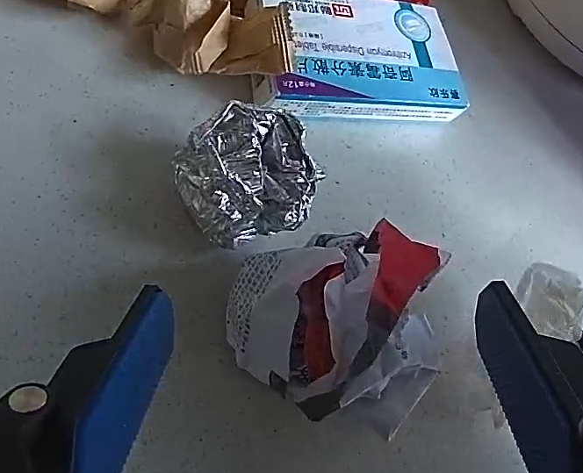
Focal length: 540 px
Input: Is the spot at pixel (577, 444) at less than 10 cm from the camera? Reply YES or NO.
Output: YES
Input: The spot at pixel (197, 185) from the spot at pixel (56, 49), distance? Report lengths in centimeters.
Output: roughly 10.6 cm
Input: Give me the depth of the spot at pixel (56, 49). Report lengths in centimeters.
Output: roughly 21.5 cm
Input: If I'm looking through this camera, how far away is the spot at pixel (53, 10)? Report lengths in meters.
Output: roughly 0.225 m
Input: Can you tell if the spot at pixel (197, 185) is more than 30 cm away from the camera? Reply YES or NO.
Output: NO
